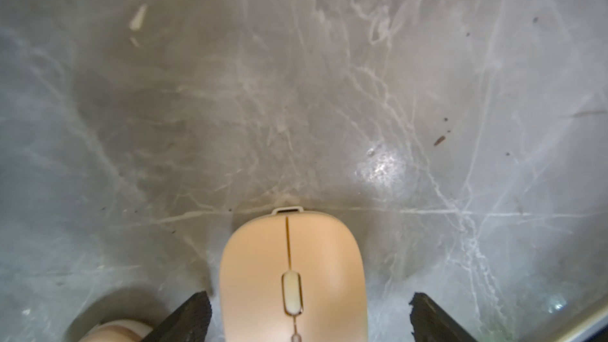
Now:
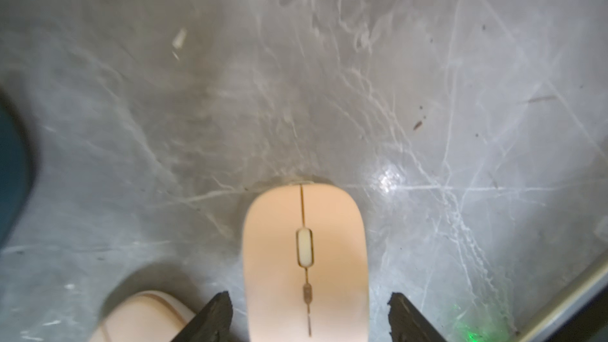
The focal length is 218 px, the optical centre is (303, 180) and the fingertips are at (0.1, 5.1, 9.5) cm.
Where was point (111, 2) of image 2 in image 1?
out of view
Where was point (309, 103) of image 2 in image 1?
[308, 110]
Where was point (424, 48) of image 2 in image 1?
[457, 44]
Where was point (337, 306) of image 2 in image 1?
out of view
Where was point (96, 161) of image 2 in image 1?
[42, 174]
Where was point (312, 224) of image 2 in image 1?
[300, 266]
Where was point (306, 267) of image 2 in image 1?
[294, 315]
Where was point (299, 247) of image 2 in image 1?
[285, 293]
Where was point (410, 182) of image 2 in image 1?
[424, 205]
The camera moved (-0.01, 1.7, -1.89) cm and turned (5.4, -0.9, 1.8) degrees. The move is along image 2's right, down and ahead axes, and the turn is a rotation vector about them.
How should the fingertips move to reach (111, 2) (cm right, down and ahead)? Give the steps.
Match in image 1: out of view, so can't triangulate
Depth ≈ 9.2 cm
Right of the camera ≈ -8.2 cm
Down from the camera ≈ -7.0 cm
Offset = (right, down, depth) − fingertips = (-8.2, -7.0, 9.2) − (0.1, 5.1, 9.5) = (-8.3, -12.1, -0.3) cm
Is that point where the fingertips would close? no
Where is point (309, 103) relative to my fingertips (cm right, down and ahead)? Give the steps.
Match in image 1: (308, 110)
Lens distortion: small
Without the rotation = (308, 110) rotated by (-5.4, 0.9, -1.8) degrees = (309, 132)
Shift in y = 132 − 103 = 29 px
Pixels from centre = 132 − 180 = -48 px
Depth = (focal length × move down − pixels from centre × move ahead) ÷ shift = (218 × 1.7 − (-48) × (-1.89)) ÷ 29 = (370.6 − 90.72) ÷ 29 = 279.88 ÷ 29 = 9.7 cm
Right of the camera ≈ 0.3 cm
Down from the camera ≈ -3.2 cm
Offset = (right, down, depth) − fingertips = (0.3, -3.2, 9.7) − (0.1, 5.1, 9.5) = (0.2, -8.3, 0.2) cm
Is that point where the fingertips would close? no
